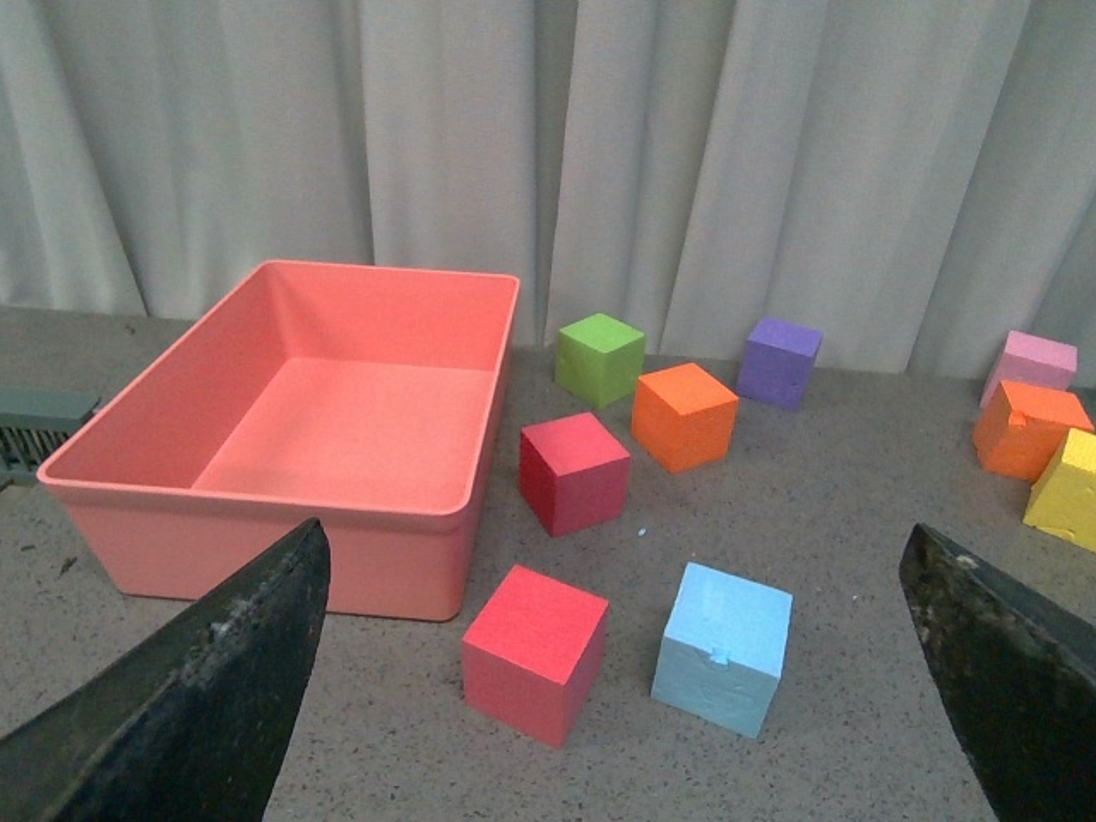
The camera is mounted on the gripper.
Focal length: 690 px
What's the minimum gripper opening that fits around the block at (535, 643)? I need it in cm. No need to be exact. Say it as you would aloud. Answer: Seven centimetres
